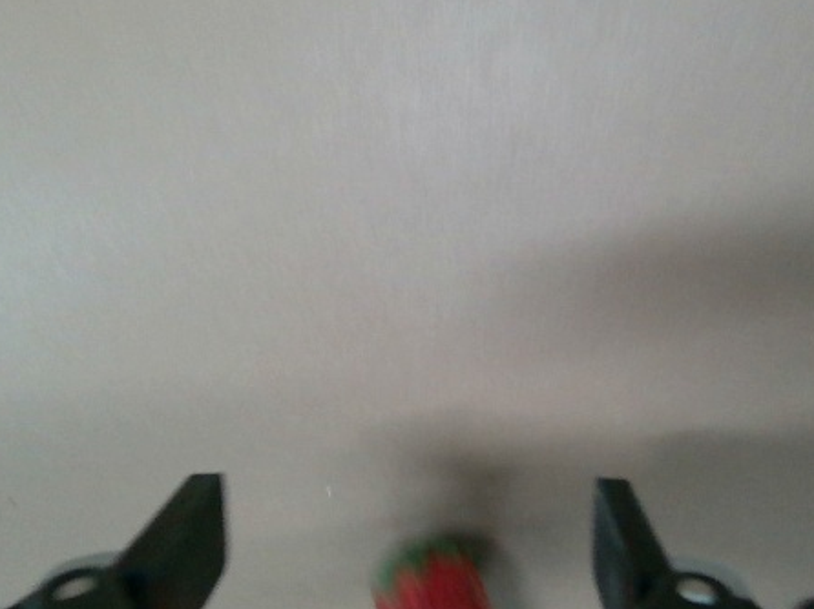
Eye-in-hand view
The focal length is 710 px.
**Question:** Am I, at my fingertips, closer than 8.5 cm to the strawberry @ [427, 591]?
**Answer:** Yes.

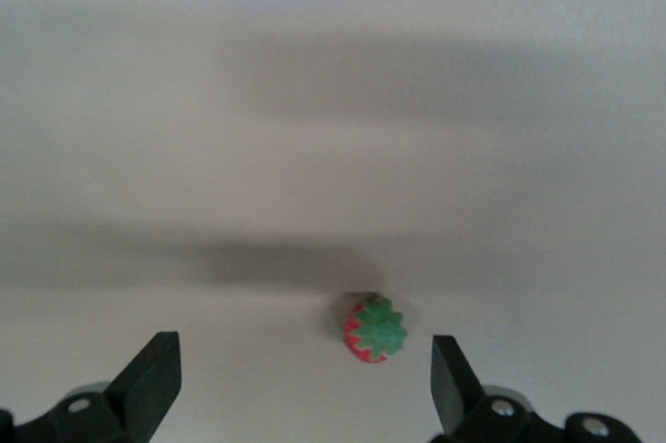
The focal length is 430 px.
**Question:** Am I, at my fingertips, closer than 9 cm to the strawberry @ [374, 336]?
**Answer:** Yes.

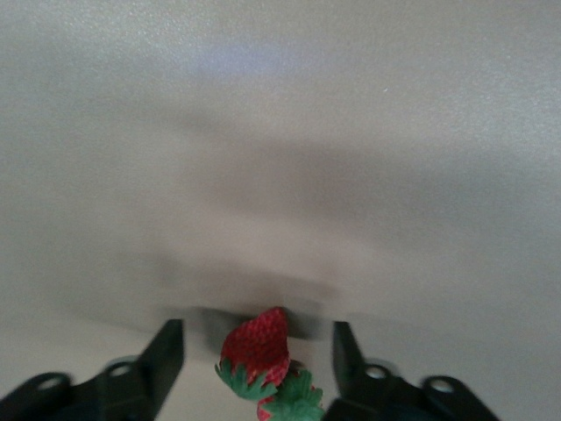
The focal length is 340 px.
**Question:** Am I, at my fingertips, closer than 4.6 cm to the strawberry @ [254, 355]?
**Answer:** Yes.

